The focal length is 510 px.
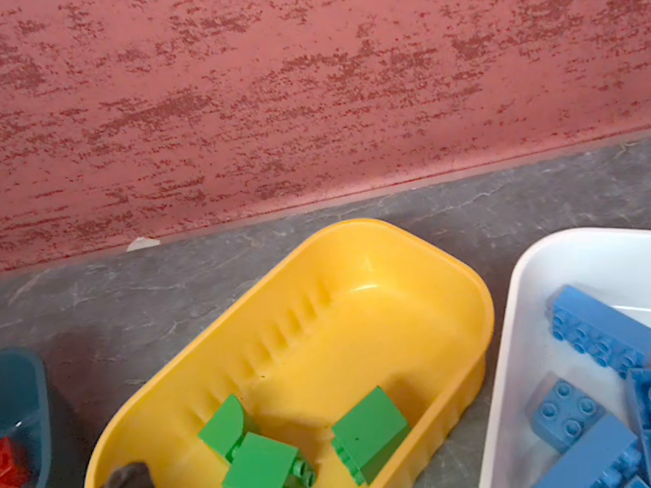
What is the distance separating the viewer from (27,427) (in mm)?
448

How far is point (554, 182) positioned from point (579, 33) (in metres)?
0.13

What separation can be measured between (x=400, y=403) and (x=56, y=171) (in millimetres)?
403

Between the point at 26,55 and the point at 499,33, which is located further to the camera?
the point at 26,55

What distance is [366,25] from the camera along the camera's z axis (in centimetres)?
42.9

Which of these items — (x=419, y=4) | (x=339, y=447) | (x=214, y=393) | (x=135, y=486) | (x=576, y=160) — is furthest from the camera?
(x=576, y=160)

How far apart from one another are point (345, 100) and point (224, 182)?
156mm

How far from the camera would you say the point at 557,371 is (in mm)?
334

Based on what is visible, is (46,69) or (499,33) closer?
(499,33)

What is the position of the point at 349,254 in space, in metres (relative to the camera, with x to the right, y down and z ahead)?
(0.022, 0.007, 0.413)

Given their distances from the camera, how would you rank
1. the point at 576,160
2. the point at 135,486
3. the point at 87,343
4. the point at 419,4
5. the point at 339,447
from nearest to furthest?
the point at 135,486
the point at 339,447
the point at 419,4
the point at 576,160
the point at 87,343

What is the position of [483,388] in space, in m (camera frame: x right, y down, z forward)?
(0.111, 0.092, 0.348)

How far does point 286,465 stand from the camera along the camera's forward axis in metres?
0.32

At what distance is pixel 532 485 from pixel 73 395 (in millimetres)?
363

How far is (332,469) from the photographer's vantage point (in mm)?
346

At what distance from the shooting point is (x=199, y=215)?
58.4 centimetres

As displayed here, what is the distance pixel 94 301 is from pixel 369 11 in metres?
0.36

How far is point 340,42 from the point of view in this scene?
1.446 ft

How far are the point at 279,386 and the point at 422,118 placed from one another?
0.26 meters

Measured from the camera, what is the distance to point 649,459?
0.27 m

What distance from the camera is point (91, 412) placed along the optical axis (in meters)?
0.45

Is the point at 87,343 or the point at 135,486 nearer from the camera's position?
the point at 135,486

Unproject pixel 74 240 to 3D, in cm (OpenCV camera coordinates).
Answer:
(-27.0, -0.7, 61.5)
